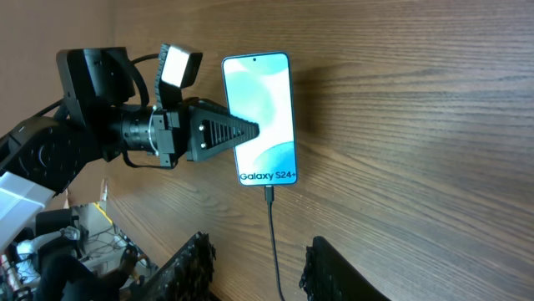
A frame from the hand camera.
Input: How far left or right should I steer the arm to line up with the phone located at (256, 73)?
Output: Left: 0.011 metres.
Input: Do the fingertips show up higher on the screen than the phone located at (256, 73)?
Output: No.
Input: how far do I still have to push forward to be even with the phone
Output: Roughly 0.234 metres.
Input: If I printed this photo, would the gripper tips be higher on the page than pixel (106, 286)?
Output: Yes.
